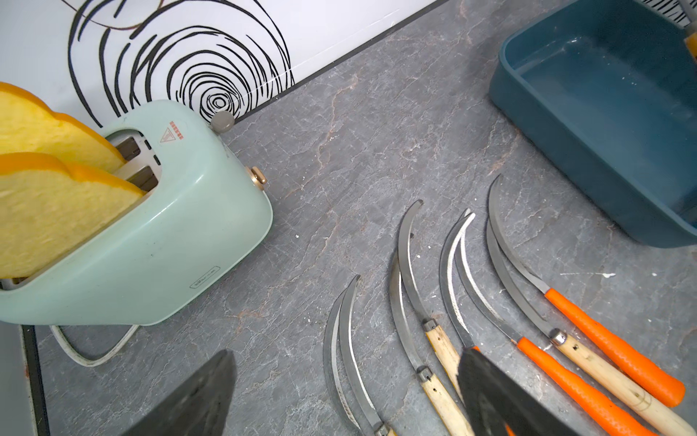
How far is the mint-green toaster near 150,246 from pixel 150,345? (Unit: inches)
7.6in

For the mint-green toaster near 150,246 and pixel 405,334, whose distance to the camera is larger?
pixel 405,334

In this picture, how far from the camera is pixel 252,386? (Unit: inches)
11.9in

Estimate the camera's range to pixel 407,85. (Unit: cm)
44.0cm

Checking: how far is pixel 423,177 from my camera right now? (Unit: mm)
379mm

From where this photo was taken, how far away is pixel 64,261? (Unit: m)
0.194m

